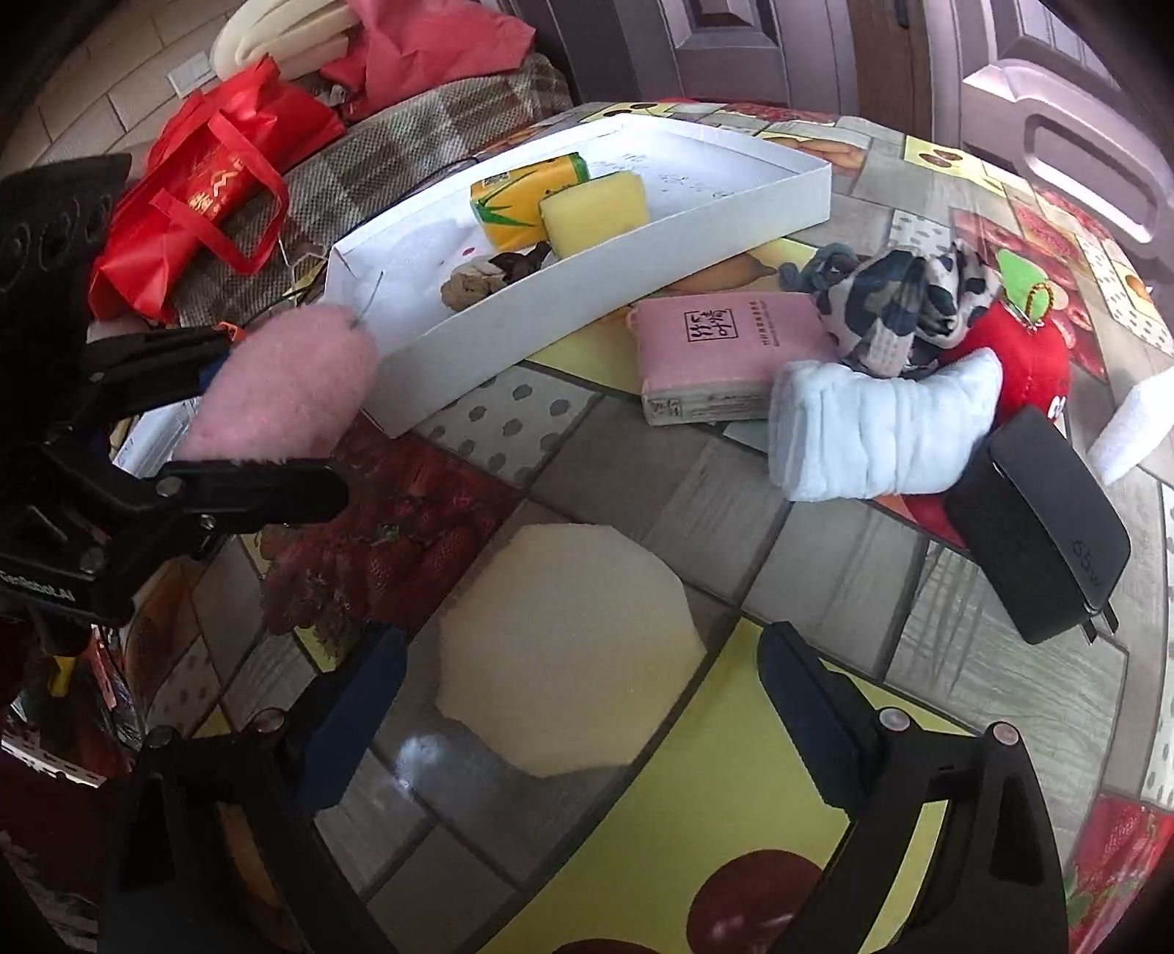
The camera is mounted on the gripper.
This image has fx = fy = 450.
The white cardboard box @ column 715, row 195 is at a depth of 10.2 inches.
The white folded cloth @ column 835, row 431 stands 1.7 inches high.
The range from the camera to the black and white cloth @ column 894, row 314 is 3.7 inches.
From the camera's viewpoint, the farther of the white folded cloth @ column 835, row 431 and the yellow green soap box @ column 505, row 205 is the yellow green soap box.
